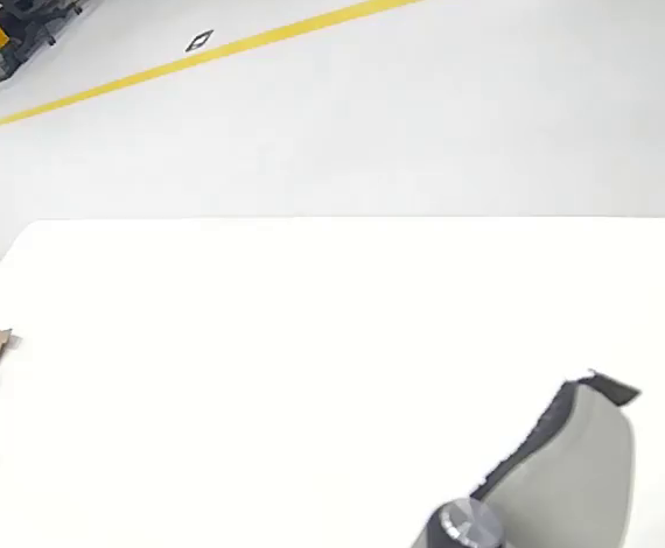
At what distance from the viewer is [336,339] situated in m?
0.43

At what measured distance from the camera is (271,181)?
1.68 meters

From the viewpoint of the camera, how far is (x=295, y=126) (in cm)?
181.2

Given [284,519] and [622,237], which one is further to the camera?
[622,237]

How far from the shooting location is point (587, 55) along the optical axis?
1505 mm

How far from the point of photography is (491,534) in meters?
0.08

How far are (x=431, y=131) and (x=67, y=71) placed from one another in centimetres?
233.5

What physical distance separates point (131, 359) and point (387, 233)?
0.26m

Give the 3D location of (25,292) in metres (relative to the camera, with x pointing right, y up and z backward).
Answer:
(-0.393, -0.014, -0.657)

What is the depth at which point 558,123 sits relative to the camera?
139.9 cm

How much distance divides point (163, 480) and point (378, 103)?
1497 millimetres

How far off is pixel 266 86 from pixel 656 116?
120.8 centimetres

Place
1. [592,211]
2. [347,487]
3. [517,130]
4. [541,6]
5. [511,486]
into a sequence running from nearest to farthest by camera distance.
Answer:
[511,486] < [347,487] < [592,211] < [517,130] < [541,6]

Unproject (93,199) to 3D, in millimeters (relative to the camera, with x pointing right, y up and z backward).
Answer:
(-906, 309, -2044)

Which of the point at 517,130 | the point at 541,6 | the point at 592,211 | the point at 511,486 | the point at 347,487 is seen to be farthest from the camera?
the point at 541,6

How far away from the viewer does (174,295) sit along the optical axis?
1.753 ft

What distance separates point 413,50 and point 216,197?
2.381 ft

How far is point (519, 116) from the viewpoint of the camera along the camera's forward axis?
1468 millimetres

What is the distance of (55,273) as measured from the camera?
65.3 cm

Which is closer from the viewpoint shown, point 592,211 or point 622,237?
point 622,237

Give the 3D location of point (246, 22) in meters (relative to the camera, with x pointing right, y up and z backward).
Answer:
(-0.366, 1.073, -2.452)

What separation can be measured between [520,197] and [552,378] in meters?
1.01

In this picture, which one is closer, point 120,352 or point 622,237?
point 622,237
